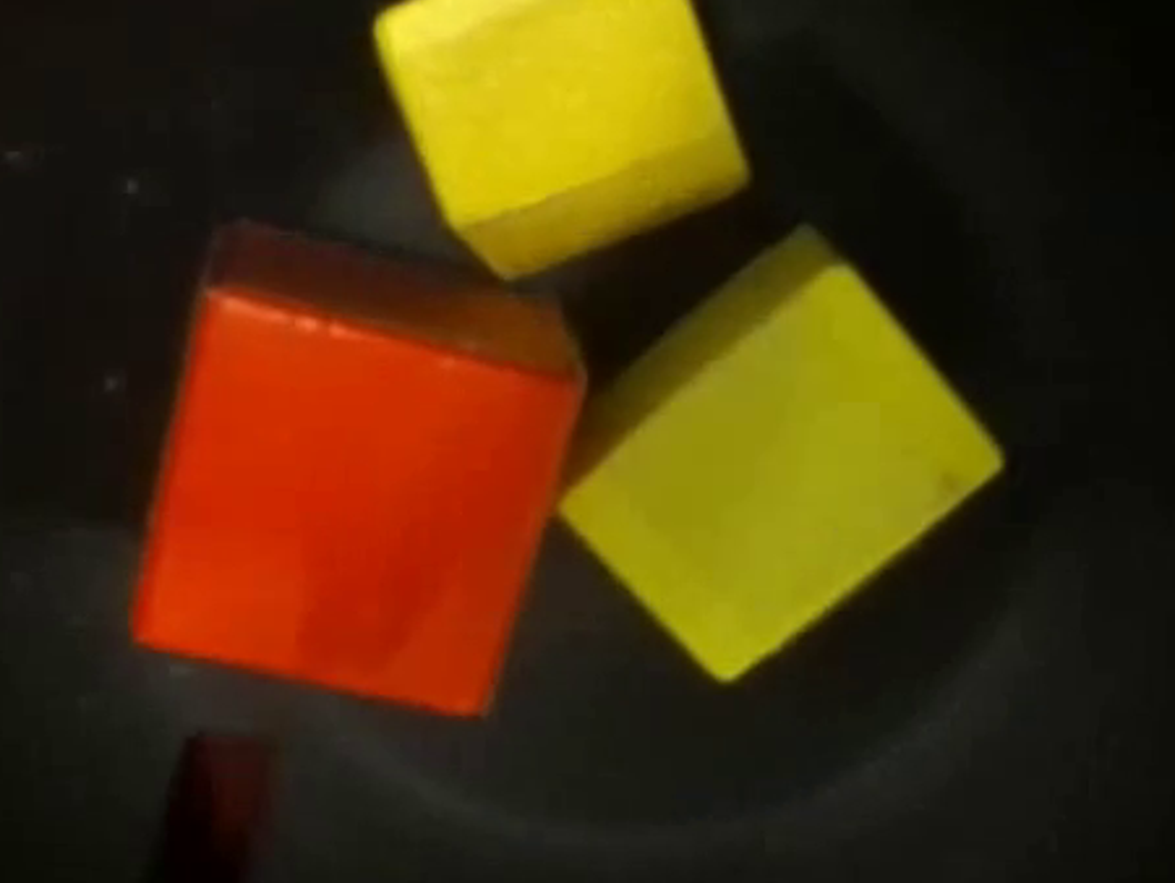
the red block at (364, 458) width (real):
0.036m
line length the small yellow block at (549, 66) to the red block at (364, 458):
0.039m
